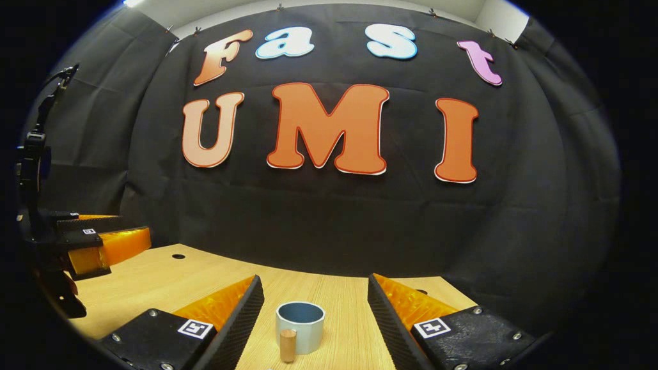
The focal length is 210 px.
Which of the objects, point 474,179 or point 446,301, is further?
point 474,179

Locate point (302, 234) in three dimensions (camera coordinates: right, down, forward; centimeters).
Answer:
(-8.0, 17.2, 61.2)

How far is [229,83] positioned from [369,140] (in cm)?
51.5

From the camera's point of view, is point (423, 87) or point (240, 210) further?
point (240, 210)

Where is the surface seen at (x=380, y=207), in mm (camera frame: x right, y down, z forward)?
(150, 72, 576)

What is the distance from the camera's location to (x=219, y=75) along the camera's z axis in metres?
0.564

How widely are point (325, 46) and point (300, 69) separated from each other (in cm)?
13.4

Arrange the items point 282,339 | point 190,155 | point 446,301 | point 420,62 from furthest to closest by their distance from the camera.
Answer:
point 190,155 → point 420,62 → point 446,301 → point 282,339

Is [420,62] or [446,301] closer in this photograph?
[446,301]

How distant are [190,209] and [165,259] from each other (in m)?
0.236

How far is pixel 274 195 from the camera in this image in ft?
1.986

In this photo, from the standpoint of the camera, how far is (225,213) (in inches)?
24.89

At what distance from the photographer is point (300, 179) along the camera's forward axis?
0.589 m

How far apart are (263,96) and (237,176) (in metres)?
0.298

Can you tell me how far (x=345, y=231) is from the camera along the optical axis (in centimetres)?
59.7

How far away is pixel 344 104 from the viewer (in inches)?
21.19

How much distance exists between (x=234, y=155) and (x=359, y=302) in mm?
605

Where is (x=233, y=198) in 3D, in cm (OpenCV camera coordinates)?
(-31.2, 4.9, 62.1)

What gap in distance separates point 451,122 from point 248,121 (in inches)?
24.47

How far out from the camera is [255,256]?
64.3cm

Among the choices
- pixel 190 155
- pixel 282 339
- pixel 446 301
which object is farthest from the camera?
pixel 190 155

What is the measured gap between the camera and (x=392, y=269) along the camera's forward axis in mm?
598

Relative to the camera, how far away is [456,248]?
1.829 feet
